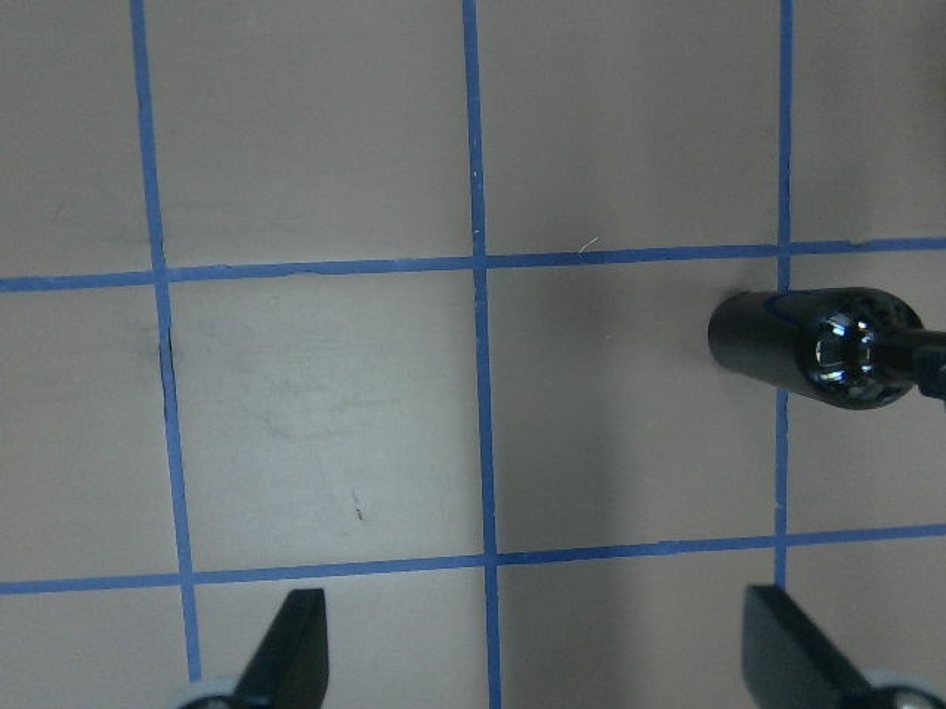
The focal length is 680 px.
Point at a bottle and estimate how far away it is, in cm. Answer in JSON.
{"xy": [849, 347], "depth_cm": 37.9}
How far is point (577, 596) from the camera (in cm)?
55.8
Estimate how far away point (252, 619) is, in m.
0.54
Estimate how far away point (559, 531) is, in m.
0.55
